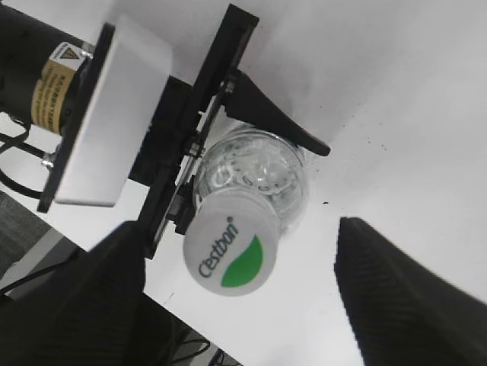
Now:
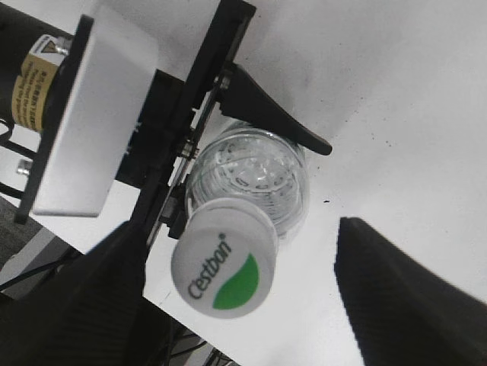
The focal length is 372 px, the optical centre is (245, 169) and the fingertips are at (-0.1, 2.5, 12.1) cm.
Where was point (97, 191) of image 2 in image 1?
[115, 182]
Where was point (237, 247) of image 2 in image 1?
[244, 229]
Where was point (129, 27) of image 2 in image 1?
[147, 34]
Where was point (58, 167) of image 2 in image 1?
[79, 160]
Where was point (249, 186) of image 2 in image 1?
[253, 186]
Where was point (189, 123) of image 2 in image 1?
[196, 125]
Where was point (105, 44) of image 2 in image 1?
[126, 49]
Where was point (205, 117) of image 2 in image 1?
[211, 120]
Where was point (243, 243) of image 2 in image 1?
[249, 225]
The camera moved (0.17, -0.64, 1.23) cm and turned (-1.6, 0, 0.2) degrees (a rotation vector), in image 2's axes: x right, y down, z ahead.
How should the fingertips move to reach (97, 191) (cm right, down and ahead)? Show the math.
Same point in image 1: (115, 182)
Lens distortion: small
Corrected for the turn = (115, 182) rotated by (1.6, 0, -0.2) degrees = (115, 172)
Parallax in y = 172 - 191 = -19 px
Pixels from centre = 172 - 169 = 3 px
Depth = (focal length * move down - pixels from centre * move ahead) / parallax = (372 * (-0.64) - 3 * 1.23) / (-19) = (-238.08 - 3.69) / (-19) = -241.77 / (-19) = 12.7 cm
Right of the camera = (x - centre x) * depth / focal length = (97 - 245) * 12.7 / 372 = -5.1 cm
Down from the camera = (y - centre y) * depth / focal length = (191 - 169) * 12.7 / 372 = 0.8 cm
Offset = (right, down, depth) - fingertips = (-5.1, 0.8, 12.7) - (-0.1, 2.5, 12.1) = (-5.0, -1.7, 0.6) cm
Would closing now pinch that exact spot? maybe
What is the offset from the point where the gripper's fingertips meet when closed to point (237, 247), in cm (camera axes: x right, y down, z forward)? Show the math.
Same point in image 1: (244, 229)
Lens distortion: small
Corrected for the turn = (244, 229) rotated by (1.6, 0, -0.2) degrees = (244, 218)
Parallax in y = 218 - 247 = -29 px
Pixels from centre = 218 - 169 = 49 px
Depth = (focal length * move down - pixels from centre * move ahead) / parallax = (372 * (-0.64) - 49 * 1.23) / (-29) = (-238.08 - 60.27) / (-29) = -298.35 / (-29) = 10.3 cm
Right of the camera = (x - centre x) * depth / focal length = (237 - 245) * 10.3 / 372 = -0.2 cm
Down from the camera = (y - centre y) * depth / focal length = (247 - 169) * 10.3 / 372 = 2.2 cm
Offset = (right, down, depth) - fingertips = (-0.2, 2.2, 10.3) - (-0.1, 2.5, 12.1) = (-0.1, -0.3, -1.8) cm
Would closing now pinch that exact spot? maybe
